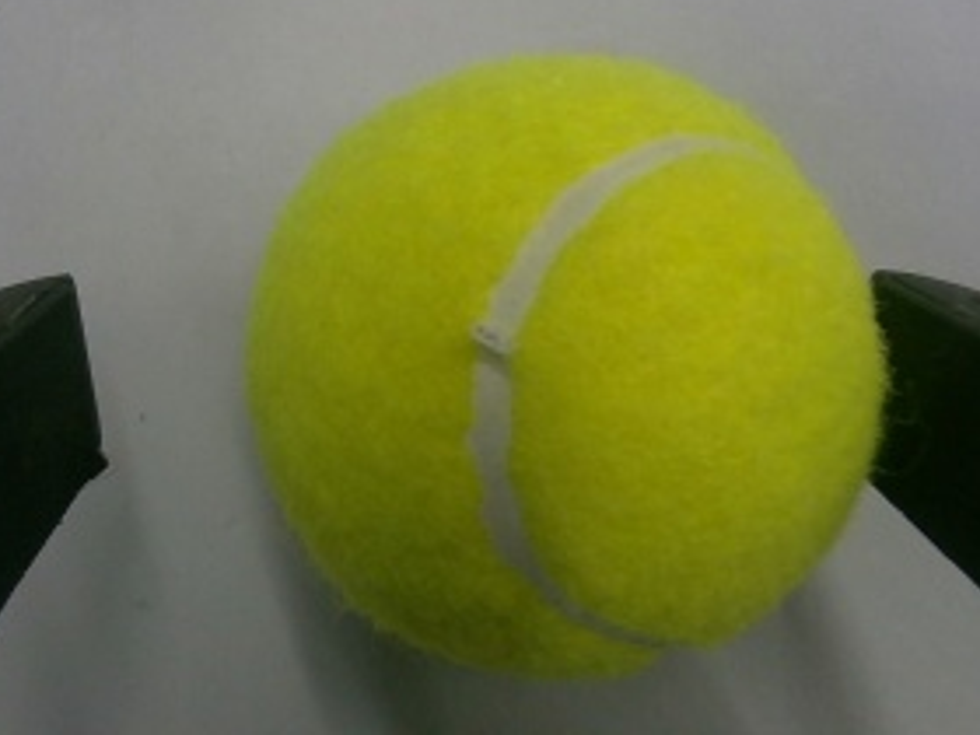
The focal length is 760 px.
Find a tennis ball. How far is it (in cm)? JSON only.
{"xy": [565, 344], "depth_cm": 5.8}
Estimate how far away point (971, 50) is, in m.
0.13
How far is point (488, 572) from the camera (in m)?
0.06
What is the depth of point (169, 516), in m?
0.12
